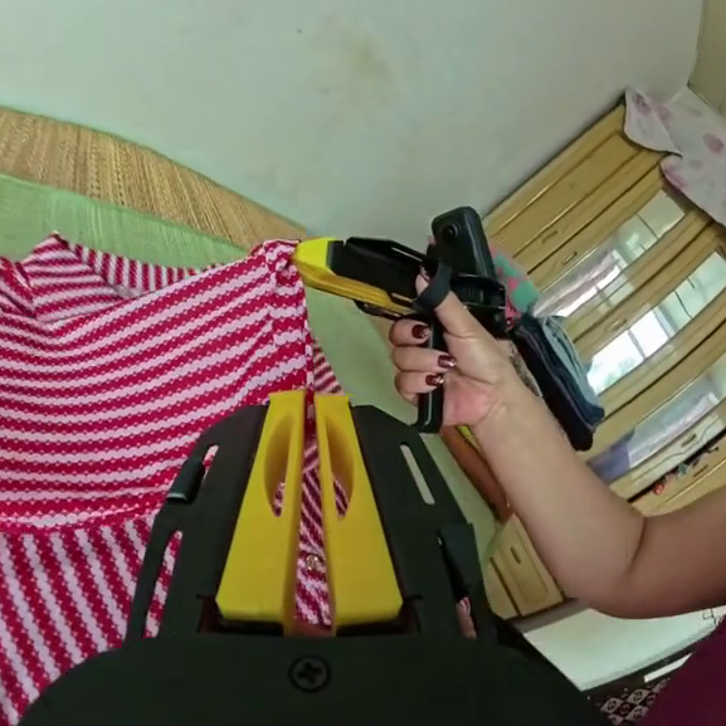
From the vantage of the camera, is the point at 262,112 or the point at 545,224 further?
the point at 545,224

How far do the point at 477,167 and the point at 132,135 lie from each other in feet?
5.070

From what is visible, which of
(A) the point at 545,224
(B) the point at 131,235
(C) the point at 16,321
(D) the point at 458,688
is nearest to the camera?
(D) the point at 458,688

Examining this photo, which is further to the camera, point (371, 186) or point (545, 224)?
point (545, 224)

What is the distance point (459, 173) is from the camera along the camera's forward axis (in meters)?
1.595

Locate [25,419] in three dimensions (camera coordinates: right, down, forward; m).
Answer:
(-0.275, 0.037, 0.200)

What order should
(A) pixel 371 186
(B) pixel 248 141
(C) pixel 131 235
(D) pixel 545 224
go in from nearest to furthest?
(C) pixel 131 235, (B) pixel 248 141, (A) pixel 371 186, (D) pixel 545 224

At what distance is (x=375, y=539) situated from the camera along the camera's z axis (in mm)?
73

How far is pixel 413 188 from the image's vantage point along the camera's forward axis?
1.515 meters

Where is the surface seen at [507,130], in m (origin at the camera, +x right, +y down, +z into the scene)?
(0.729, -1.139, 1.475)

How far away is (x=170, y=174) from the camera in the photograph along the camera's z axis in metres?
0.716

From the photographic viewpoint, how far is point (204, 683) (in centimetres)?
3.6

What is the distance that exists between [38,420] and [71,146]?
2.126 ft

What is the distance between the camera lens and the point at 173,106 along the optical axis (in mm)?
677

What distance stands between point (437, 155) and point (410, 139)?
208 millimetres

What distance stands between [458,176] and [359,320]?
111.4 cm

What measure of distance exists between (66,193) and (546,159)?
93.51 inches

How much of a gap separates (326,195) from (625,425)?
1.899 meters

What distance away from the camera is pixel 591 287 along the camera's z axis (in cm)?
179.3

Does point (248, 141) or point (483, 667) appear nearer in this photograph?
point (483, 667)

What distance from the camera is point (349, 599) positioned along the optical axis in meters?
0.059

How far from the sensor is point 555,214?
6.076 ft

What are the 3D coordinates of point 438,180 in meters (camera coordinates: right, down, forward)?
(0.371, -0.862, 1.561)
